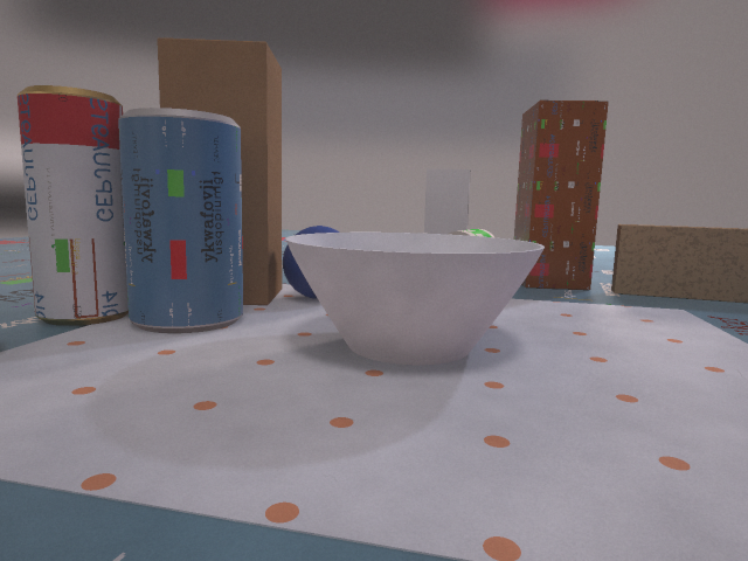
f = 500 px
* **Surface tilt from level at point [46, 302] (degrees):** 90°
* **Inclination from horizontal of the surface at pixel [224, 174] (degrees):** 90°
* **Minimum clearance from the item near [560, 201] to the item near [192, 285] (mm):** 272mm
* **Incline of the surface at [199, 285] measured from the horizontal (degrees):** 90°
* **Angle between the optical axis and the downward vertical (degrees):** 81°
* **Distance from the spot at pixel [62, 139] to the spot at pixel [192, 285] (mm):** 106mm
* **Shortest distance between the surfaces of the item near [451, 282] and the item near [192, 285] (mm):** 42mm
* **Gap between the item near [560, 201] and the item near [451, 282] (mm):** 172mm
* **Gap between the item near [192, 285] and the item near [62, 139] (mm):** 6mm
